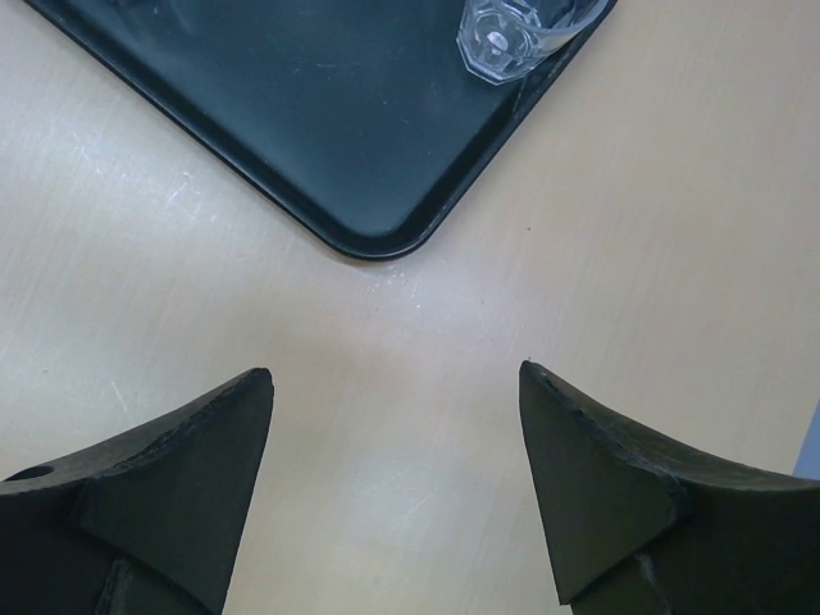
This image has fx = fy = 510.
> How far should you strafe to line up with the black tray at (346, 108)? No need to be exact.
left 3 cm
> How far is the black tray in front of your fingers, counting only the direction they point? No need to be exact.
18 cm
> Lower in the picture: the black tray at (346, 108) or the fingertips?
the fingertips
